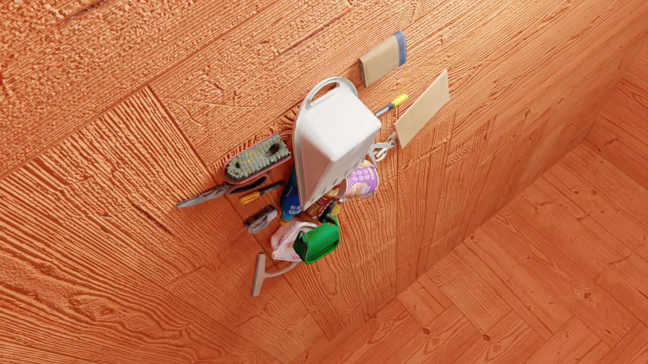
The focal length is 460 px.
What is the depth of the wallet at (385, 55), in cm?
100.8
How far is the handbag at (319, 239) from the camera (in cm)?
126.6
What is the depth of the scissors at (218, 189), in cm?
97.4
